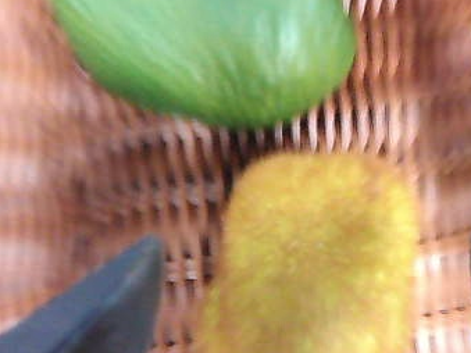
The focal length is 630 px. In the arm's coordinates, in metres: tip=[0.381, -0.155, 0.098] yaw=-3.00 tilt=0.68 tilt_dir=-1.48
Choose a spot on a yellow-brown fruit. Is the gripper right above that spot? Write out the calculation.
Yellow-brown fruit: at (306, 293)
Where the gripper would land: (320, 258)
Error right in the picture: about -0.003 m
Error up in the picture: about -0.007 m
Picture right, in the arm's axes = (cos(yaw), sin(yaw)) = (cos(-3.00), sin(-3.00)) = (-0.990, -0.141)
Picture up, in the arm's axes = (-sin(yaw), cos(yaw)) = (0.141, -0.990)
Move = error right * picture right + error up * picture up = -0.003 * (-0.990, -0.141) + (-0.007) * (0.141, -0.990) = (0.002, 0.007) m
Goal = tip + move = (0.381, -0.155) + (0.002, 0.007) = (0.383, -0.148) m
Length of the move = sqrt(0.002^2 + 0.007^2) = 0.007 m
Lined up (within 0.02 m)? 0.007 < 0.02, so yes
